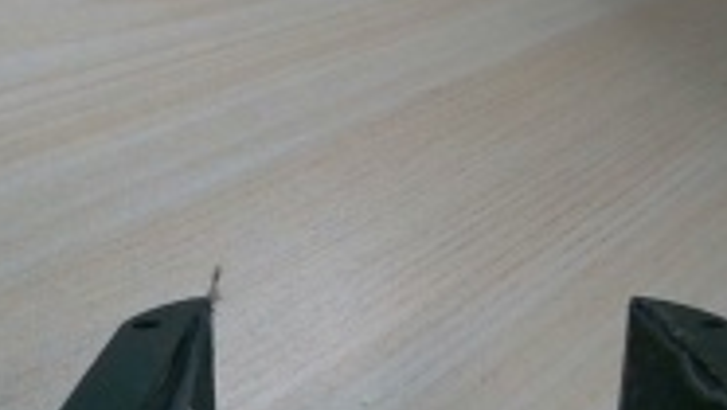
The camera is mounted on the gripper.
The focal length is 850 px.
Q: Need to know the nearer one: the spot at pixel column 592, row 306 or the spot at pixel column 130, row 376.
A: The spot at pixel column 130, row 376
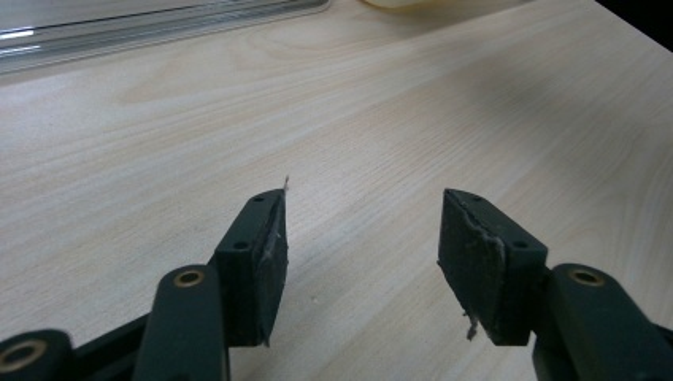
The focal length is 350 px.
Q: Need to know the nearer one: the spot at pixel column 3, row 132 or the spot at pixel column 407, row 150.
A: The spot at pixel column 3, row 132
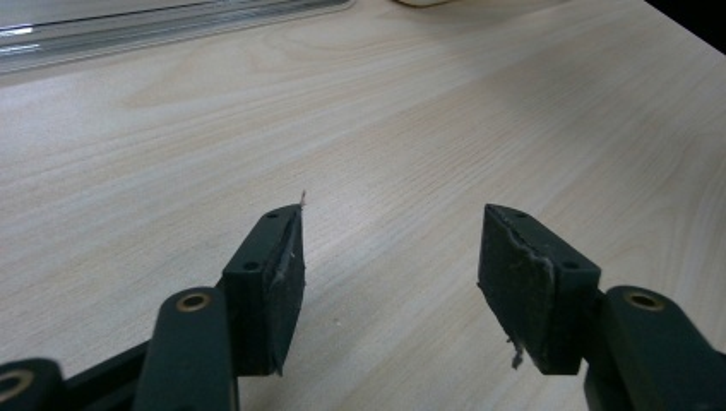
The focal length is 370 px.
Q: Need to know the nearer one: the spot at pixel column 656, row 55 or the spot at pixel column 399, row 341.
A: The spot at pixel column 399, row 341
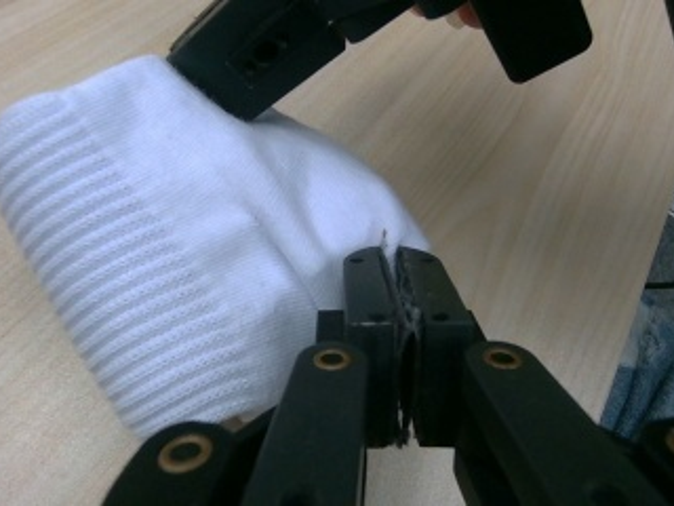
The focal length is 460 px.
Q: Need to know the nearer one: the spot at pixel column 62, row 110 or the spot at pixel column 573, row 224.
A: The spot at pixel column 62, row 110
